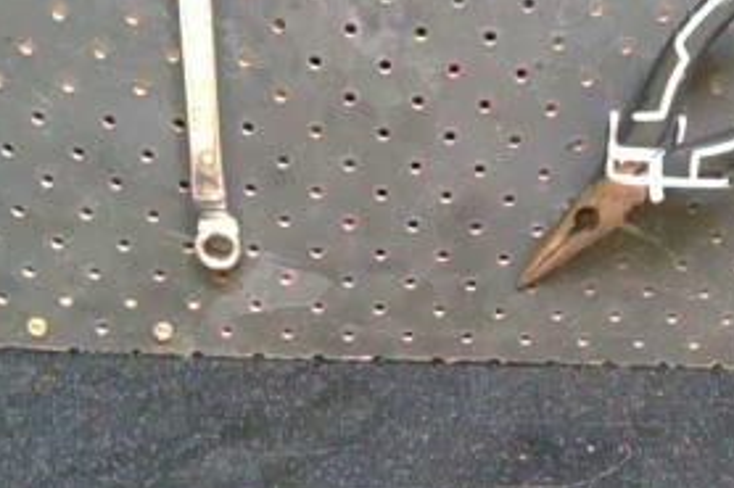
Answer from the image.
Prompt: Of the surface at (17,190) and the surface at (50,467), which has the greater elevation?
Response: It's the surface at (17,190).

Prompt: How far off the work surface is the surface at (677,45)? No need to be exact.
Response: Its height is 147 mm.

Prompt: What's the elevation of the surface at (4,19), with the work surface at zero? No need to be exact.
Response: It's 138 mm up.

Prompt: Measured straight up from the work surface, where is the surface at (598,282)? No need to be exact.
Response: It's 41 mm up.

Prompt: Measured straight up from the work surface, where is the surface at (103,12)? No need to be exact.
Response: Its height is 143 mm.

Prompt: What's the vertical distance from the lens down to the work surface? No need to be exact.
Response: The camera is at 228 mm.

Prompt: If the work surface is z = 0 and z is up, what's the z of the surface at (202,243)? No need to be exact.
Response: Its height is 55 mm.

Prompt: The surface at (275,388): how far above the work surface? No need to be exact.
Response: Its height is 0 mm.

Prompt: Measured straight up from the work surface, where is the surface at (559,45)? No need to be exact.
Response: Its height is 141 mm.

